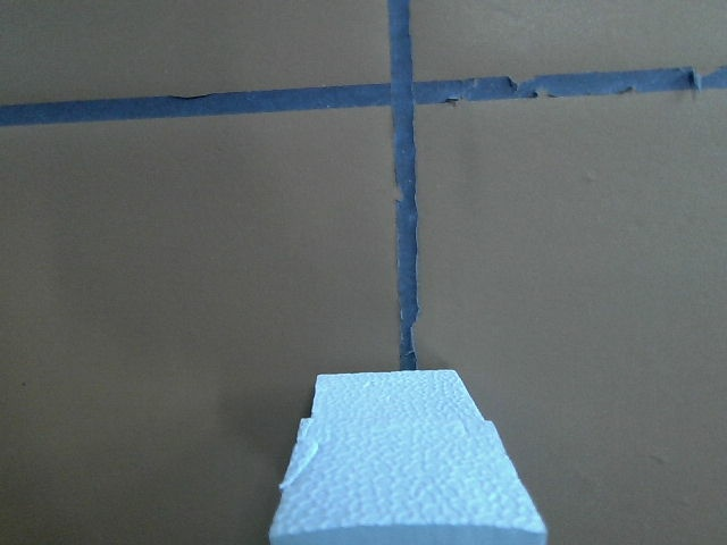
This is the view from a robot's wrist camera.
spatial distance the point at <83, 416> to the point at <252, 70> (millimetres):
175
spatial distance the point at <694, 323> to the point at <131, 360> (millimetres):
250
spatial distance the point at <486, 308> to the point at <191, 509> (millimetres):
161
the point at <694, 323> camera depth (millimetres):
228
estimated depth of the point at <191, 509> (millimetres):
239
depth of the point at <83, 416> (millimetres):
241
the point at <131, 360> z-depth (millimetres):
240
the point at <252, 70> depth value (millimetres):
238
